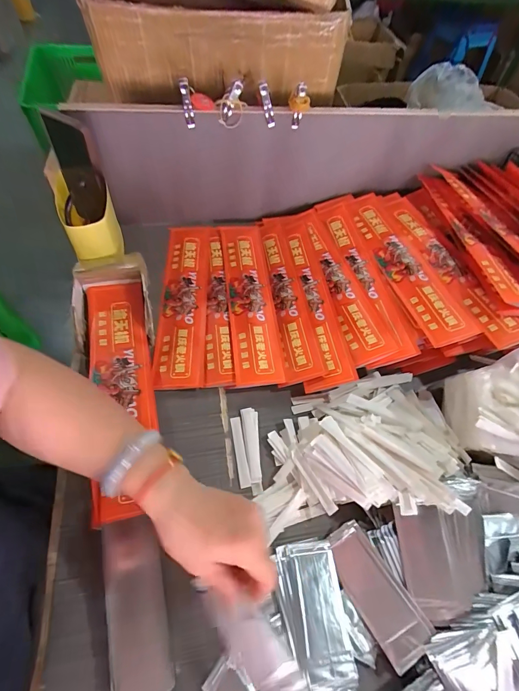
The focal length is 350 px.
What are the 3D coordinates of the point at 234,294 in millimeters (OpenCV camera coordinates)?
(-41, -85, 574)

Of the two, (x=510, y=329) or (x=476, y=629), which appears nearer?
(x=476, y=629)

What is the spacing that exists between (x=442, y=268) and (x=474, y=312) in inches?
3.55

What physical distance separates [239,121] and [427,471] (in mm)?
551

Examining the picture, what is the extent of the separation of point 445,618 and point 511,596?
0.212 feet

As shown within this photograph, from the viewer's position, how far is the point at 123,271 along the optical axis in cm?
53.5

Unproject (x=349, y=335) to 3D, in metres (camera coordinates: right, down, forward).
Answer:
(0.133, -0.014, 0.512)

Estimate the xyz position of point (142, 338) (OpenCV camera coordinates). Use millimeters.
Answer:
(-170, -10, 502)

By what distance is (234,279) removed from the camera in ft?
1.95

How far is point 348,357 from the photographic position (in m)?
0.49

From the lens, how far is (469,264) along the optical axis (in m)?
0.54

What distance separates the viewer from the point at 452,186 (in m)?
0.63

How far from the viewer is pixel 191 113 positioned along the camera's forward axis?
529mm

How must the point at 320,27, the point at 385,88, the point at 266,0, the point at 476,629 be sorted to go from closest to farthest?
the point at 476,629
the point at 266,0
the point at 320,27
the point at 385,88

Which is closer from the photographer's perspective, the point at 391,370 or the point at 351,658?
the point at 351,658

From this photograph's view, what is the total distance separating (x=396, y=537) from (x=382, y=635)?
0.09 m

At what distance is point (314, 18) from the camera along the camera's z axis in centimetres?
51.3

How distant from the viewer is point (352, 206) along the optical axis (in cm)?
64.8

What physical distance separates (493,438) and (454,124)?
50.2cm

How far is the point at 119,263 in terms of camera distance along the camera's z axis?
533mm

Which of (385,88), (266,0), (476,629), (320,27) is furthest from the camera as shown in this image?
(385,88)

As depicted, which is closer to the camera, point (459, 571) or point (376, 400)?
point (459, 571)

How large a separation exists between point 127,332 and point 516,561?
530 mm
